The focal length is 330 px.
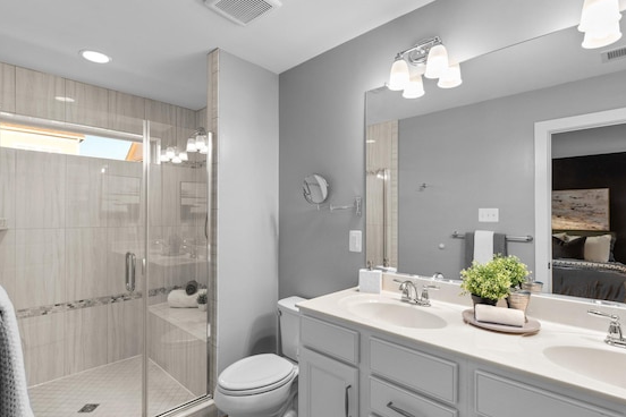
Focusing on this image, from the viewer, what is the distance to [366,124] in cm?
198

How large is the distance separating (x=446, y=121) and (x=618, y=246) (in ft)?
2.80

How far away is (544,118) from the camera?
55.5 inches

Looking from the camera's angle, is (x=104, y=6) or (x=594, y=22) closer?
(x=594, y=22)

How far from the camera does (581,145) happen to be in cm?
135

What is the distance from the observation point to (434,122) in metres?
1.73

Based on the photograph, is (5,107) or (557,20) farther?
(5,107)

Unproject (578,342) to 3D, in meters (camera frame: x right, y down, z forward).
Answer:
(0.92, 0.47, 1.16)

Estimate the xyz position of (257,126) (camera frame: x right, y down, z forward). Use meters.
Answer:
(-0.41, -0.60, 2.37)

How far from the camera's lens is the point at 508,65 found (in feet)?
4.95

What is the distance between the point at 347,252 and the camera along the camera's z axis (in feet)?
6.80

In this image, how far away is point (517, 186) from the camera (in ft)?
4.80

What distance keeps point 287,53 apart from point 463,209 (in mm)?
1506

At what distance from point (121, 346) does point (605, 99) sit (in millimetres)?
2964

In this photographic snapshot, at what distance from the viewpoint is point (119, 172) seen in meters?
2.06

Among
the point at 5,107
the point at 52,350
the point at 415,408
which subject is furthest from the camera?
the point at 52,350

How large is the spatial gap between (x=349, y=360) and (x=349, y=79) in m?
1.62

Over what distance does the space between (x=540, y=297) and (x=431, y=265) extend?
0.47 metres

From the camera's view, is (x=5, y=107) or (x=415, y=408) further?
(x=5, y=107)

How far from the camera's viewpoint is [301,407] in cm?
156

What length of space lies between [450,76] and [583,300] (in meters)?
1.13

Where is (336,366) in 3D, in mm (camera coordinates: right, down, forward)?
(99, 689, 1409)

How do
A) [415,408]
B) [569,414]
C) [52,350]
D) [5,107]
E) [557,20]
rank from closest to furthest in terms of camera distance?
1. [569,414]
2. [415,408]
3. [557,20]
4. [5,107]
5. [52,350]
